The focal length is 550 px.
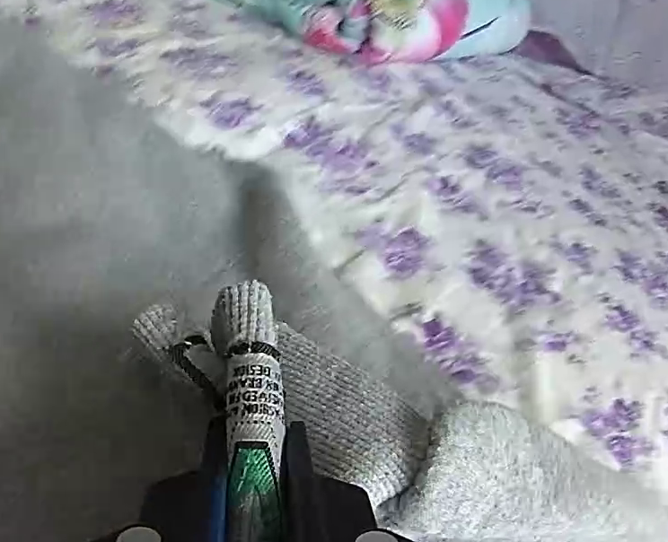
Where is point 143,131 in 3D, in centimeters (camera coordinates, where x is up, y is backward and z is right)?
(7.3, -26.7, -9.7)

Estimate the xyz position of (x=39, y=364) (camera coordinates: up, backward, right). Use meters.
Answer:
(-0.032, -0.169, -0.100)

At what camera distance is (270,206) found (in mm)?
256

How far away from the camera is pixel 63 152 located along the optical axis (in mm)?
233

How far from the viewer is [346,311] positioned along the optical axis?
22.6 centimetres

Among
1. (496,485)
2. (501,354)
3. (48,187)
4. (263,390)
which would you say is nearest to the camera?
(263,390)

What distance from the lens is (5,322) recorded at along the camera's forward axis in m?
0.174

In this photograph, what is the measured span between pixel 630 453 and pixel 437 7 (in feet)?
1.685

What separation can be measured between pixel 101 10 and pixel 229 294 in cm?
50.7

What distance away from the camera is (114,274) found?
0.700 feet

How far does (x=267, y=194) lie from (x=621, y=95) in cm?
67.0

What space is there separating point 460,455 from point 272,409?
0.056 metres

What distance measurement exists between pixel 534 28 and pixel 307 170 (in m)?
0.661

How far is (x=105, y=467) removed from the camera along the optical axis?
150mm

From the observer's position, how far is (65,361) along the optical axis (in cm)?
17.5

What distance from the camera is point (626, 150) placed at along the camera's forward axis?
0.634 meters

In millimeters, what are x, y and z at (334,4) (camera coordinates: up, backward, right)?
(291, -557, 8)

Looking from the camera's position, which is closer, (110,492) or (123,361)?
(110,492)

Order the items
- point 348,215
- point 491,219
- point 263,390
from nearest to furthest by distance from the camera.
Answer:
point 263,390 < point 348,215 < point 491,219

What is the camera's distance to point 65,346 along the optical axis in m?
0.179

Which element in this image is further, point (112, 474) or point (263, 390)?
point (112, 474)

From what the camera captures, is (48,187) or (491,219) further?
(491,219)
